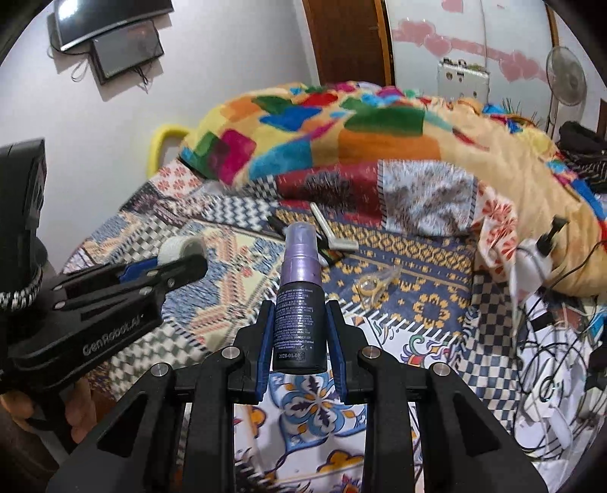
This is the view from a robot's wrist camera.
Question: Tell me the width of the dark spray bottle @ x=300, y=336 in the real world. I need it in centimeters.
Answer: 2.3 centimeters

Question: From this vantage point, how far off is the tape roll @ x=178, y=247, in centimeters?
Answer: 15.3 centimeters

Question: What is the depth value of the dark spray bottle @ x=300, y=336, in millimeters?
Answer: 98 millimeters

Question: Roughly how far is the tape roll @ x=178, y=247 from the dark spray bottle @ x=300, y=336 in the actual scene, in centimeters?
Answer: 11.0 centimeters

